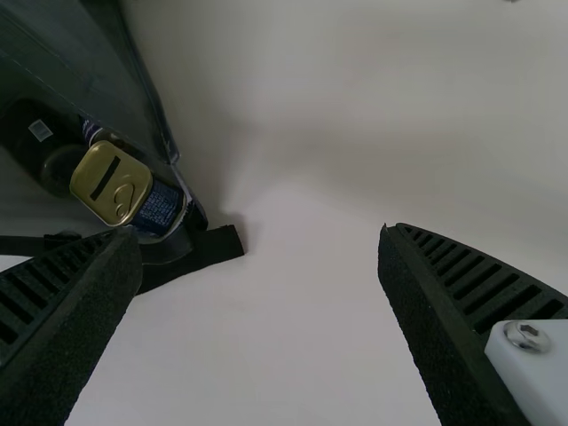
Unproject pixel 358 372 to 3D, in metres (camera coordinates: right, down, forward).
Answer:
(0.046, 0.101, 0.218)

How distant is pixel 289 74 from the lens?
1.016 feet

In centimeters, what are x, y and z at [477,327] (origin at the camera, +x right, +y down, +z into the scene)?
(3.9, 2.3, 7.0)

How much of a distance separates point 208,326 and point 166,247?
0.254 ft

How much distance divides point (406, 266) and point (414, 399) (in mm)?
151

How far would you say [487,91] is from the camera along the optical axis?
0.770 feet

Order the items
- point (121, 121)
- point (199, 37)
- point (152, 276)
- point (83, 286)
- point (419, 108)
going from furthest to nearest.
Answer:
point (199, 37) > point (152, 276) > point (419, 108) > point (121, 121) > point (83, 286)

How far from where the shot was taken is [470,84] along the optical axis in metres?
0.241

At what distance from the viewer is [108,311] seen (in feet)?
0.303

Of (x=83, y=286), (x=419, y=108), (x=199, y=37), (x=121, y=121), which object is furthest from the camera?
(x=199, y=37)

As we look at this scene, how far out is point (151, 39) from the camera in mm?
412

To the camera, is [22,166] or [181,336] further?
[22,166]

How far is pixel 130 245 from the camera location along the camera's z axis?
0.107 meters

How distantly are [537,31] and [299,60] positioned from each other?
17.5cm

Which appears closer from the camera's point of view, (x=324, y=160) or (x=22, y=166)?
(x=324, y=160)

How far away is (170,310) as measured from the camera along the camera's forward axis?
0.290m

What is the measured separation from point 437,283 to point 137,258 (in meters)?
0.089

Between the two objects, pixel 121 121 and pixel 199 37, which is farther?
pixel 199 37

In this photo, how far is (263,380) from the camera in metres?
0.241

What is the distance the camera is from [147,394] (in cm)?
27.6

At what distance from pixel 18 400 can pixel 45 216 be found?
13.42 inches

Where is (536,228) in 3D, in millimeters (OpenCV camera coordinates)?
(147, 9, 201)

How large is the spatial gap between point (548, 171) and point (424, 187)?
0.070 meters
